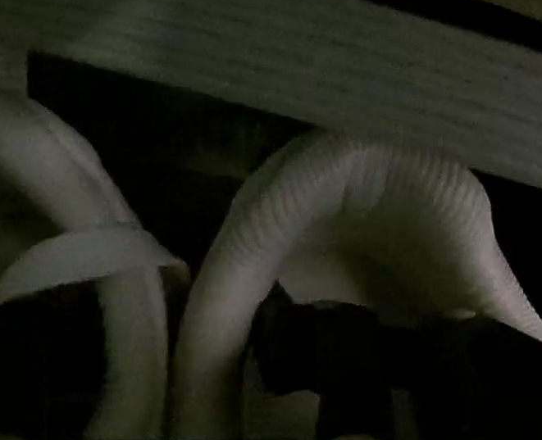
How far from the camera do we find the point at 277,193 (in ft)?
0.271

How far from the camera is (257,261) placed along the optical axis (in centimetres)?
8.5

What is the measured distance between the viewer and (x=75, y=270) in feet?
0.258

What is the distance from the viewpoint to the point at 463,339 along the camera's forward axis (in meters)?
0.080

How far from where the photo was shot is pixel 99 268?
0.080m

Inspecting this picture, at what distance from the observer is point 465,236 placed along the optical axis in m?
0.085

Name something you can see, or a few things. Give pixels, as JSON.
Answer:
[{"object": "grey shelf board", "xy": [253, 31]}]

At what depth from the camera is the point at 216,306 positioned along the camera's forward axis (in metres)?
0.086
